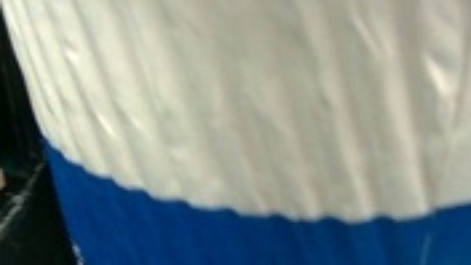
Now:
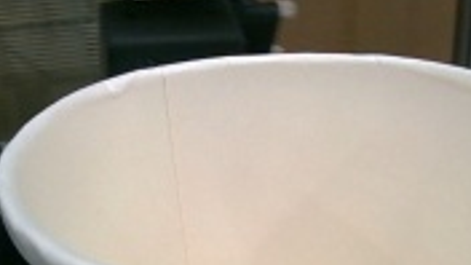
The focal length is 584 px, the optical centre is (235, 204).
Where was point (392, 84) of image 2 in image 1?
out of view
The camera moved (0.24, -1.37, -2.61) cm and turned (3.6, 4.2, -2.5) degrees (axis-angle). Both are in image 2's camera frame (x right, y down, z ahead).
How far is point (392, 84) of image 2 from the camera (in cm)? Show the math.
Match in image 1: out of view, so can't triangulate
Depth ≈ 9.8 cm
